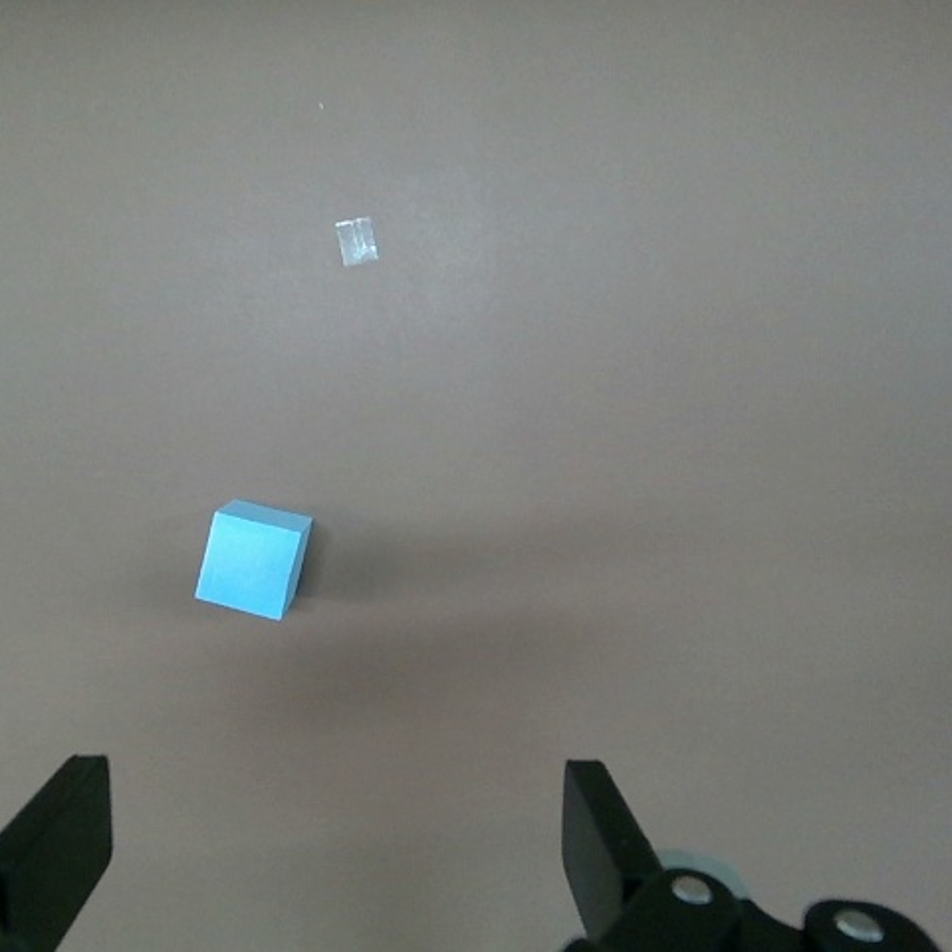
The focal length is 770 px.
Seen from the camera, the small pale scrap @ (357, 240) lies at a depth of 52.8cm.
To line up on the small pale scrap @ (357, 240), the camera view shows the gripper should go up.
